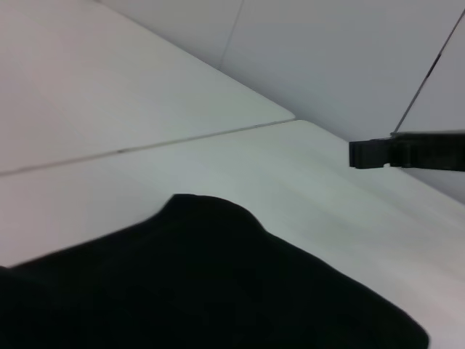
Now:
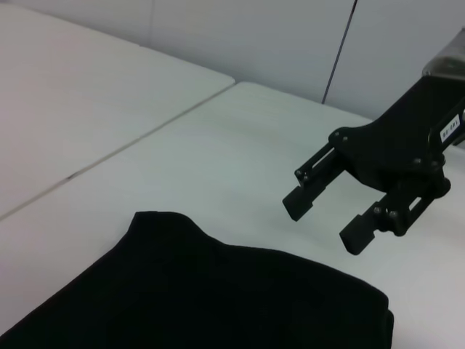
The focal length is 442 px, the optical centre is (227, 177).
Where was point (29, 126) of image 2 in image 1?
[94, 101]
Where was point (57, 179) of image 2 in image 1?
[108, 149]
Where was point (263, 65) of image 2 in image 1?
[326, 108]
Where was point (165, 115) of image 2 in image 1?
[222, 126]
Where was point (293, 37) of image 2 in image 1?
[363, 87]
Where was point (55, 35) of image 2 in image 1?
[136, 40]
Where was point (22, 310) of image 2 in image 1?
[44, 248]
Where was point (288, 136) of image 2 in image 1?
[341, 175]
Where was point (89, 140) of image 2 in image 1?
[146, 127]
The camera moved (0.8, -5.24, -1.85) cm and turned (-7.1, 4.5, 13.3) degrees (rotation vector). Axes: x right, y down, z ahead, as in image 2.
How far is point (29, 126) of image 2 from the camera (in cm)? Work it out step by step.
Match in image 1: (94, 101)
Lens distortion: small
With the camera's turn undone = (94, 101) rotated by (7.1, -4.5, -13.3) degrees = (30, 80)
Shift in y = 80 - 126 = -46 px
Pixels from centre = 80 - 177 = -97 px
Depth = (focal length * move down - pixels from centre * move ahead) / shift = (442 * (-5.24) - (-97) * (-1.85)) / (-46) = (-2316.08 - 179.45) / (-46) = -2495.53 / (-46) = 54.3 cm
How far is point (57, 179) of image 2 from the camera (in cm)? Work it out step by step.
Match in image 1: (108, 149)
Lens distortion: small
With the camera's turn undone = (108, 149) rotated by (7.1, -4.5, -13.3) degrees = (59, 126)
Shift in y = 126 - 179 = -53 px
Pixels from centre = 126 - 177 = -51 px
Depth = (focal length * move down - pixels from centre * move ahead) / shift = (442 * (-5.24) - (-51) * (-1.85)) / (-53) = (-2316.08 - 94.35) / (-53) = -2410.43 / (-53) = 45.5 cm
